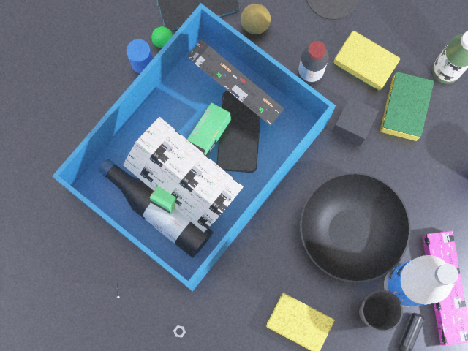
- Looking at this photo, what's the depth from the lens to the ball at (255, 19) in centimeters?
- about 152 centimeters
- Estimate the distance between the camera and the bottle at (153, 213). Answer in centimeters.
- about 144 centimeters
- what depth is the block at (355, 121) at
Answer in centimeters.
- about 147 centimeters
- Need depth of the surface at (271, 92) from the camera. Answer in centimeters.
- about 154 centimeters
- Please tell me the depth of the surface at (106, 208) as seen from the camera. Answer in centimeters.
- about 150 centimeters
